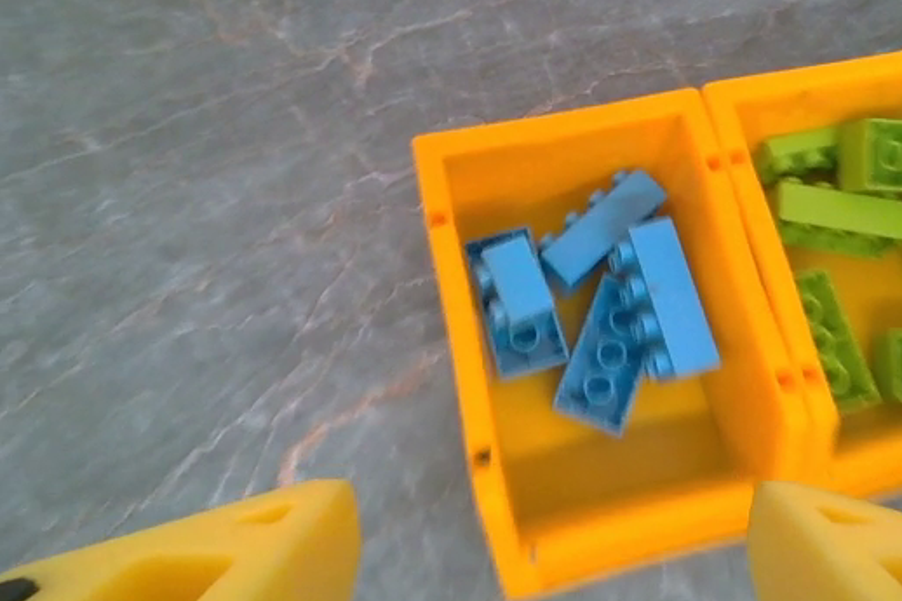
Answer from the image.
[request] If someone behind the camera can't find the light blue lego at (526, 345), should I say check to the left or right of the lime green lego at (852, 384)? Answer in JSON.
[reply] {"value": "left"}
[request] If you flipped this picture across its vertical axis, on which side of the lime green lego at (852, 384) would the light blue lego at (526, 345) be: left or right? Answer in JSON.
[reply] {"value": "right"}
